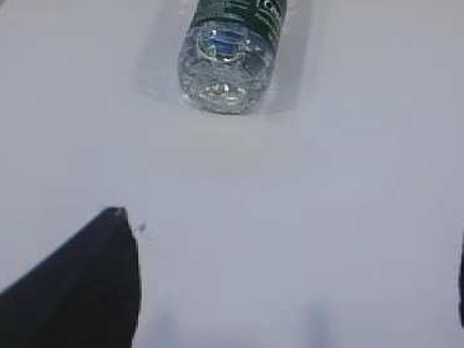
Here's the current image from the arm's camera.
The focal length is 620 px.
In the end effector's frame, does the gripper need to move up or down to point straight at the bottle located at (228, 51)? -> Down.
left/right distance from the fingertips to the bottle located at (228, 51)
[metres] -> 0.037 m to the left.
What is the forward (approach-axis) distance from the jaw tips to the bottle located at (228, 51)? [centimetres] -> 25.9 cm.
